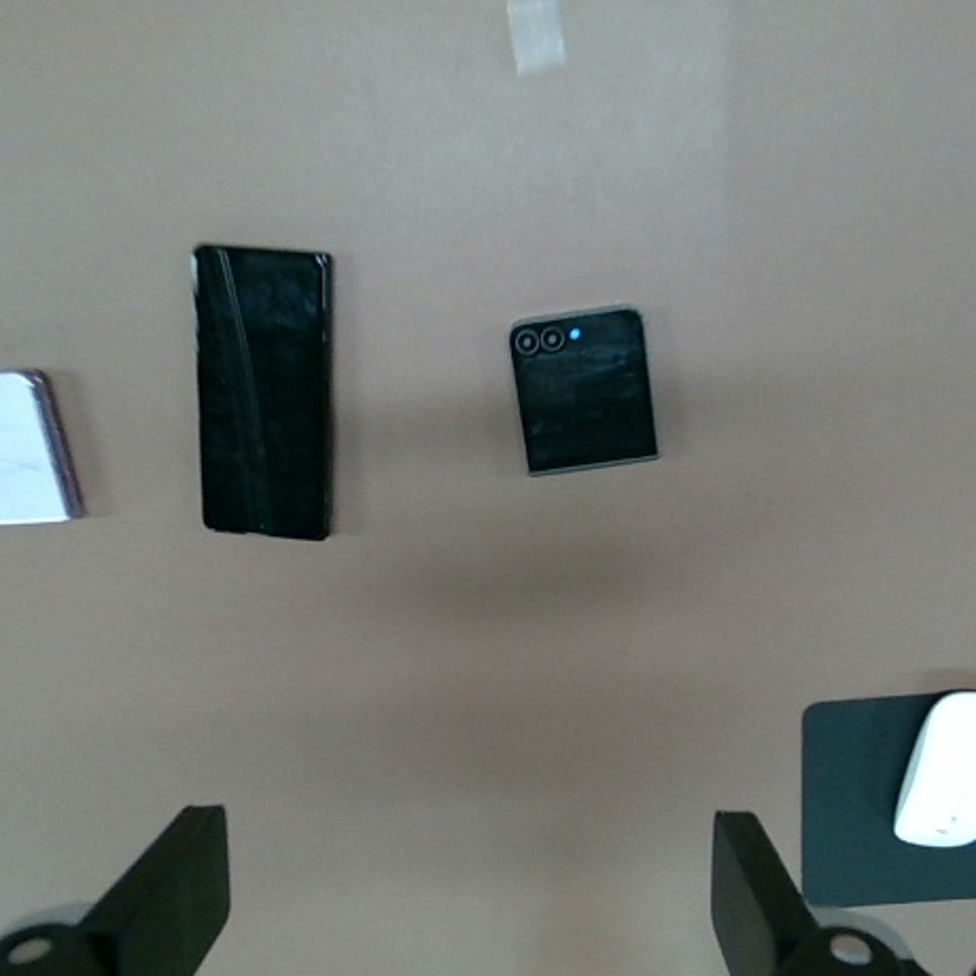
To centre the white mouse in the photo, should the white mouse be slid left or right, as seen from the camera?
left
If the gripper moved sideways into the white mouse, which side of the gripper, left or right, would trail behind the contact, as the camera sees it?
left
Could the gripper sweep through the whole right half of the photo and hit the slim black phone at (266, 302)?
no
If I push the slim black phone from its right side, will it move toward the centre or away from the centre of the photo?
away from the centre
